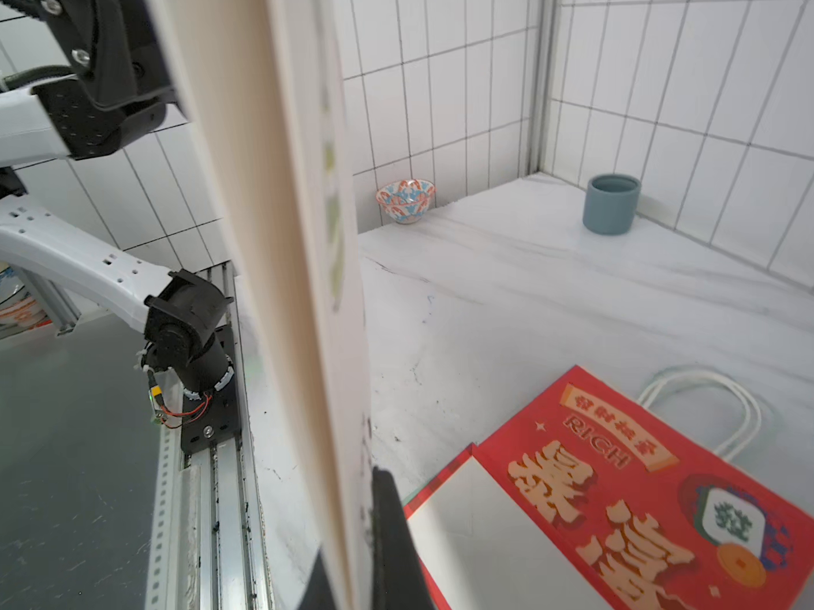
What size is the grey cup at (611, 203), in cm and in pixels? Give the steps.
Physical span ≈ 9.8 cm
Edges: (606, 235), (616, 173)
Apparent span = √((616 - 606)² + (235 - 173)²) = 63 px
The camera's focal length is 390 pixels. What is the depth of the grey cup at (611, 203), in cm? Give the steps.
Depth = focal length × physical span / apparent span = 390 × 9.8 / 63 = 60.7 cm
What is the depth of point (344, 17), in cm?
63.7
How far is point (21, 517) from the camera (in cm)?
42.3
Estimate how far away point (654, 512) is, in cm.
31.9
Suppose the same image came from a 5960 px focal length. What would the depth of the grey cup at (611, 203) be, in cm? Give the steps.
Depth = focal length × physical span / apparent span = 5960 × 9.8 / 63 = 927.1 cm
